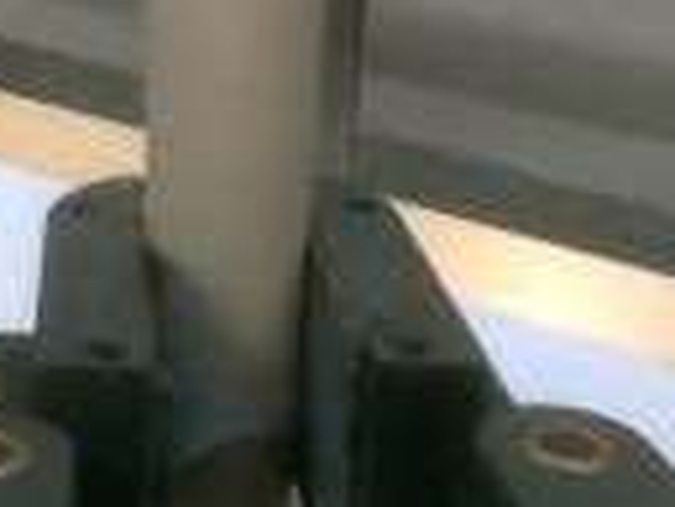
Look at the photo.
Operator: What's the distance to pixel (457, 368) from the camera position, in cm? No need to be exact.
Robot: 8 cm
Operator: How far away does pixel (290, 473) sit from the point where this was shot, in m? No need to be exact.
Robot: 0.10 m
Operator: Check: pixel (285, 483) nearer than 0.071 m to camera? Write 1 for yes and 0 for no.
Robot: 0
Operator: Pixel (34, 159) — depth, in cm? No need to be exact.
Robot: 59 cm
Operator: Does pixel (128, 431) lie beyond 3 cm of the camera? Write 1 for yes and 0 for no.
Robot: 1
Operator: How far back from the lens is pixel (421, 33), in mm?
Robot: 2114 mm
